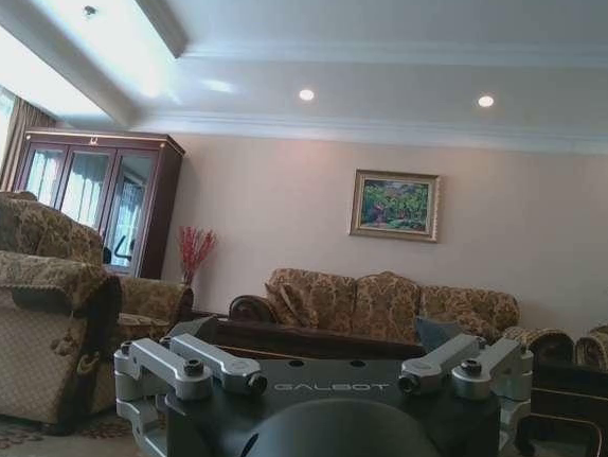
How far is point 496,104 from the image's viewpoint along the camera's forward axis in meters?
3.538

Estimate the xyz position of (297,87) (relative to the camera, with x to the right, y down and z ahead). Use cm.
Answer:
(-6.2, -124.1, 364.5)

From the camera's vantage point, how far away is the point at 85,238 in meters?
2.506

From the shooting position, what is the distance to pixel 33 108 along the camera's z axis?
166.32 inches

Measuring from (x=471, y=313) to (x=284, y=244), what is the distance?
5.655 ft

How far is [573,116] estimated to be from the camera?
3.571 m

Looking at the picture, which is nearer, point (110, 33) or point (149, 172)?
point (110, 33)

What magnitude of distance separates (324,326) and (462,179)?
6.232ft

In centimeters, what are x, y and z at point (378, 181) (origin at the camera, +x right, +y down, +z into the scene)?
(70.3, -44.1, 393.5)

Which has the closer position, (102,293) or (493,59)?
(102,293)

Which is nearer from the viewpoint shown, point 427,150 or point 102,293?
point 102,293

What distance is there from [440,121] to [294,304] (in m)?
2.266

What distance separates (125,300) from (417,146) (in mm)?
2910

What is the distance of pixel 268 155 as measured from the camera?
4.156 metres

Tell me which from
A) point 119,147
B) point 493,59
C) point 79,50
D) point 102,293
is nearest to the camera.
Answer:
point 102,293

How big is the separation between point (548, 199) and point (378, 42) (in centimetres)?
206.9

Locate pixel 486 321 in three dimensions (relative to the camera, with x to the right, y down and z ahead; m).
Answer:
(1.409, 0.720, 3.209)

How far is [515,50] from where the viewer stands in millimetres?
2976

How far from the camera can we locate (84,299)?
1.555 meters

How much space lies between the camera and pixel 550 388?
1.552 metres

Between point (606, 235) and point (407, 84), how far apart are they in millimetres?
2159

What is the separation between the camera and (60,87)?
12.173 ft

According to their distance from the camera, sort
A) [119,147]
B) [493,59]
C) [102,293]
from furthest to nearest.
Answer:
1. [119,147]
2. [493,59]
3. [102,293]
